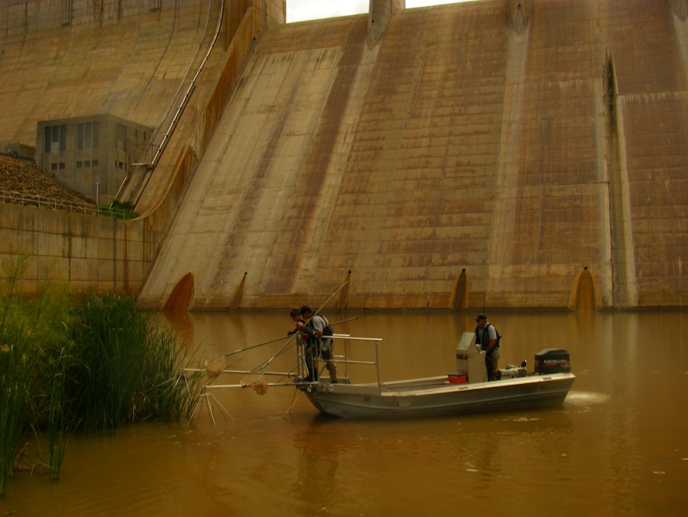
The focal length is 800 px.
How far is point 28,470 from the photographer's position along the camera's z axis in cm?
710

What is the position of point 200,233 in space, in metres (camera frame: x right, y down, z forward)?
(-4.94, -0.88, 27.77)

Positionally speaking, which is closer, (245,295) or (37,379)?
(37,379)

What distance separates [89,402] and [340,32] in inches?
1116

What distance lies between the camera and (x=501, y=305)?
22.3m

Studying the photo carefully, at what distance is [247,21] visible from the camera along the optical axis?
35.2m

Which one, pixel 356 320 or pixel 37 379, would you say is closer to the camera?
pixel 37 379

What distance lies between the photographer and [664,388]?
412 inches

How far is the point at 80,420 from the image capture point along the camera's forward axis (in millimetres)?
8398

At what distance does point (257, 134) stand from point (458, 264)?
10.7 meters

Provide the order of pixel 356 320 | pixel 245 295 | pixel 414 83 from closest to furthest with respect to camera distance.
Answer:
pixel 356 320 → pixel 245 295 → pixel 414 83

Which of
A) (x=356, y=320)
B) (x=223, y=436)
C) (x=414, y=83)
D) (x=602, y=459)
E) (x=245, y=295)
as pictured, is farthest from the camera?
(x=414, y=83)

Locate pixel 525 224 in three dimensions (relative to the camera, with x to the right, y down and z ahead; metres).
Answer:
(5.42, -1.00, 24.05)

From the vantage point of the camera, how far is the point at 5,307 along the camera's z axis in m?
7.48

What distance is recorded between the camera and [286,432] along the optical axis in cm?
864

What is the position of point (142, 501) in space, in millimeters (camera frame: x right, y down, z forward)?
(-1600, 1926, 6398)

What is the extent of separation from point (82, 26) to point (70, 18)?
907 mm

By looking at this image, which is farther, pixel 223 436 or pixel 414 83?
pixel 414 83

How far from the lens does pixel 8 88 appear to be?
125 feet

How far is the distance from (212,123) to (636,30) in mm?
16151

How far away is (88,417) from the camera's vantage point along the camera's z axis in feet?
27.7

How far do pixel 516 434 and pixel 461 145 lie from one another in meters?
19.7

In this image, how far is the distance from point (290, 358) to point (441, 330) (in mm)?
5105
